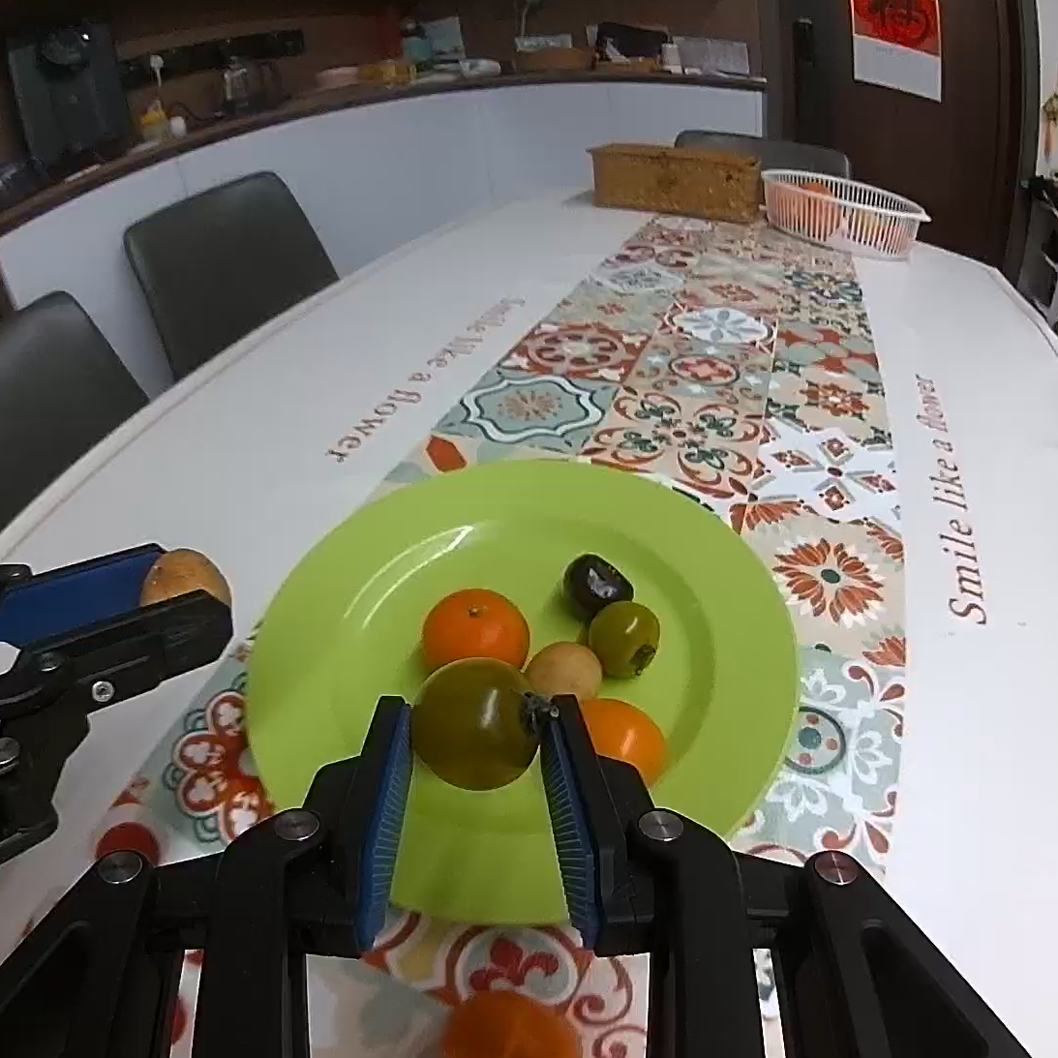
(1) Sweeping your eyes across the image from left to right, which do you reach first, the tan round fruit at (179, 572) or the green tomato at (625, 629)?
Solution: the tan round fruit
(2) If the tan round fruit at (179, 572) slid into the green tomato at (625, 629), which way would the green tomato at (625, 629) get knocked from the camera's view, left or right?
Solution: right
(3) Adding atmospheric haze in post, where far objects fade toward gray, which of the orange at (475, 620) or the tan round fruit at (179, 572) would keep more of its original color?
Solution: the tan round fruit
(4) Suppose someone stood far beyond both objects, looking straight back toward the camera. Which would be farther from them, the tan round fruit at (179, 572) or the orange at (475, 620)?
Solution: the tan round fruit
